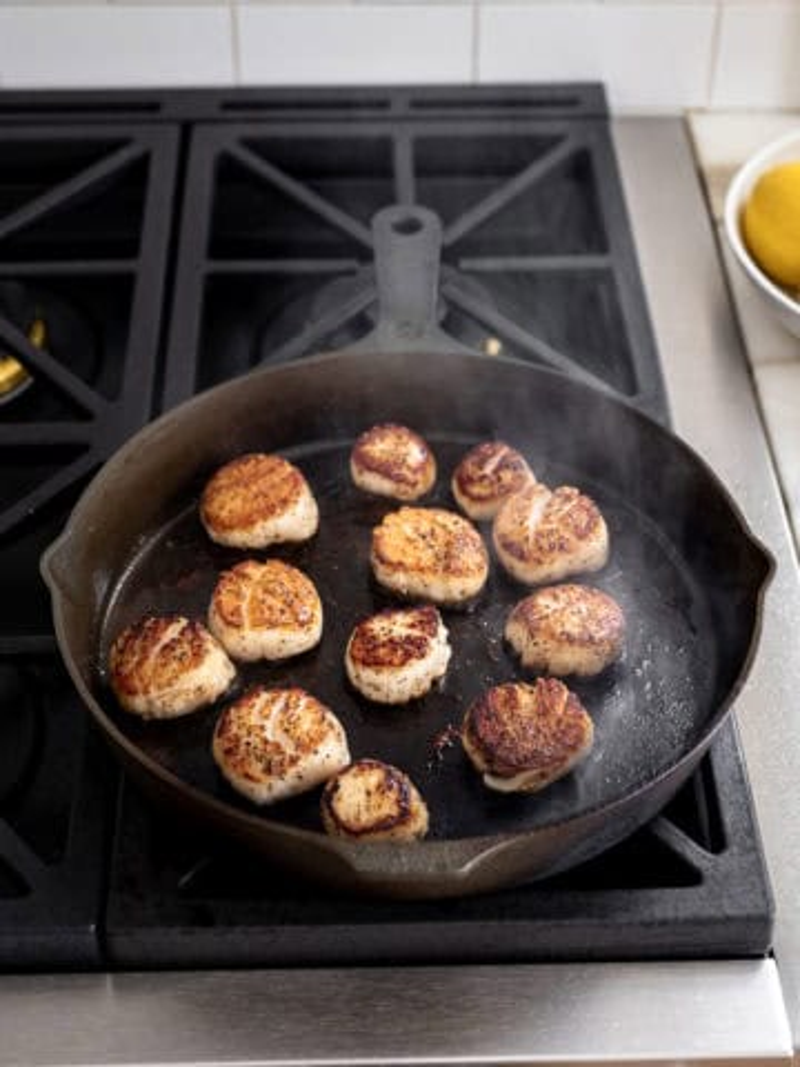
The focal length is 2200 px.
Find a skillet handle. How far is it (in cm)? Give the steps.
Position in the image: (407, 283)
Edges: (403, 205), (407, 350)
Span in the image = √((407 - 403)² + (350 - 205)²) = 145 px
Actual span ≈ 7.1 cm
Distance from the camera = focal length × actual span / span in the image = 2200 × 7.1 / 145 = 107.7 cm
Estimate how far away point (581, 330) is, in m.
1.194
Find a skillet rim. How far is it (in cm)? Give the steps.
Position in the image: (441, 843)
Edges: (54, 610), (754, 636)
Span in the image = √((754 - 54)² + (636 - 610)²) = 700 px
Actual span ≈ 26.3 cm
Distance from the camera = focal length × actual span / span in the image = 2200 × 26.3 / 700 = 82.7 cm
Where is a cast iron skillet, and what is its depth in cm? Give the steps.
Position in the image: (456, 410)
Edges: (76, 516), (750, 663)
Span in the image = √((750 - 76)² + (663 - 516)²) = 690 px
Actual span ≈ 31.8 cm
Distance from the camera = focal length × actual span / span in the image = 2200 × 31.8 / 690 = 101.4 cm
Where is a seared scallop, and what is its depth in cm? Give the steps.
Position in the image: (278, 743)
Edges: (212, 748), (345, 741)
Span in the image = √((345 - 212)² + (748 - 741)²) = 133 px
Actual span ≈ 5.6 cm
Distance from the camera = focal length × actual span / span in the image = 2200 × 5.6 / 133 = 92.6 cm
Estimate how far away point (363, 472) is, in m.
1.054
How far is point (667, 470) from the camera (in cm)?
103.0
